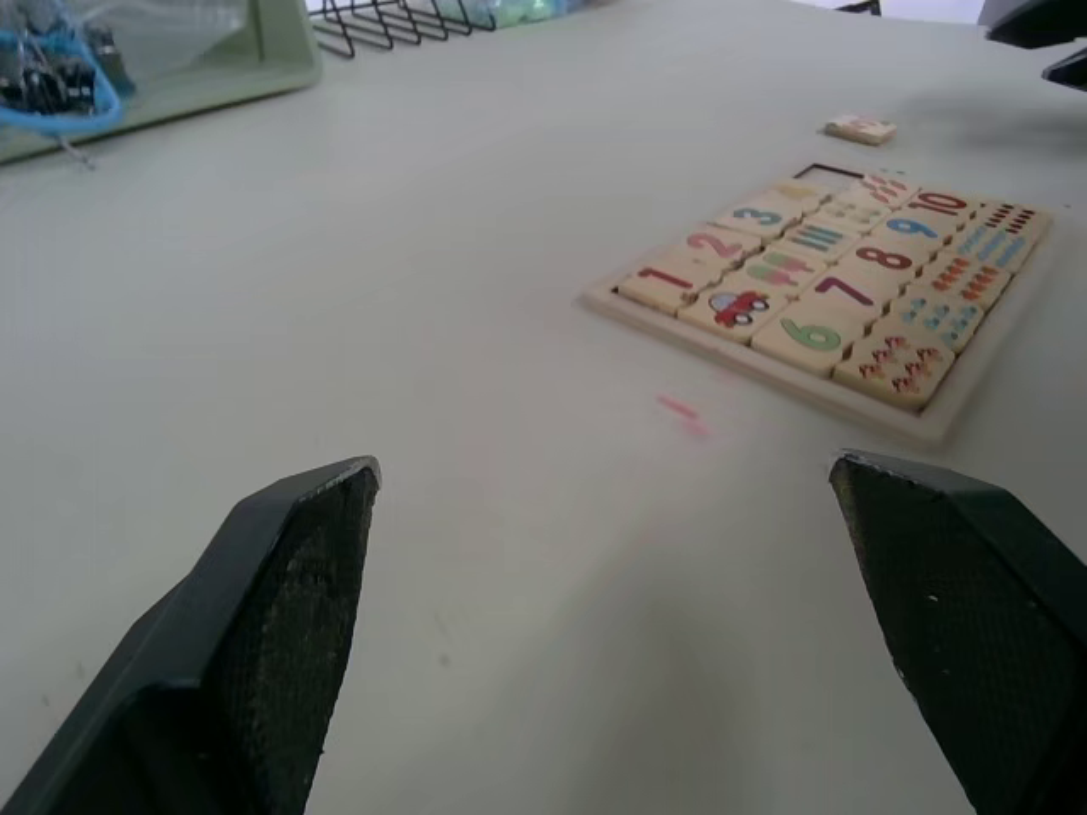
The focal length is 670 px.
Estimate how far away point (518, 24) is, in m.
0.654
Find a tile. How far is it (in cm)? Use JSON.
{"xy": [809, 335], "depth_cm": 22.7}
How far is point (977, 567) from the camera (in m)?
0.069
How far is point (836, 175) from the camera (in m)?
0.349
